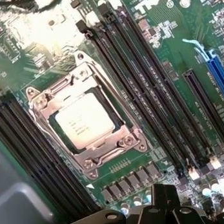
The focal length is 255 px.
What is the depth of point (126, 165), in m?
0.237
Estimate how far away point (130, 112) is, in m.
0.217
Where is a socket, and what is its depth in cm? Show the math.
Pixel: (88, 119)
Endpoints: (57, 79), (112, 159)
Size in the image = sqrt((112 - 57)**2 + (159 - 79)**2) = 97 px
Real size ~ 8.4 cm
Depth = focal length * real size / size in the image = 255 * 8.4 / 97 = 22.1 cm
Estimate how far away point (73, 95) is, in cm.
21.3
